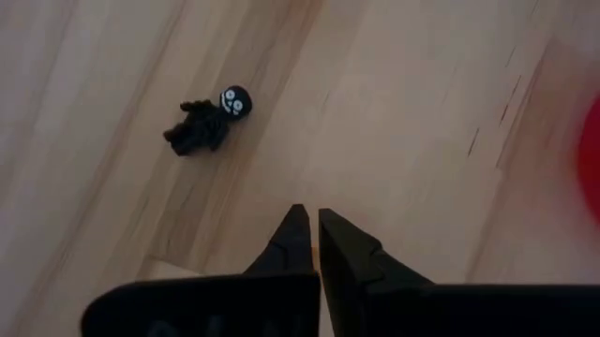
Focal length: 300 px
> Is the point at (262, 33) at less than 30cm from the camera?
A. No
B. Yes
B. Yes
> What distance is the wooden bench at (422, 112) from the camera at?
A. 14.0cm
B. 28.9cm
A. 14.0cm
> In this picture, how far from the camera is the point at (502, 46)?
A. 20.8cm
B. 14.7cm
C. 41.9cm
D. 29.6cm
B. 14.7cm
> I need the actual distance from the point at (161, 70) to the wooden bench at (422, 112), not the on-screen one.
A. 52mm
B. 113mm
B. 113mm
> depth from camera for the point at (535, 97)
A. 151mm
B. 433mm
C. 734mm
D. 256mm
A. 151mm
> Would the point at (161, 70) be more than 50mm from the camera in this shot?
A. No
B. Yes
B. Yes
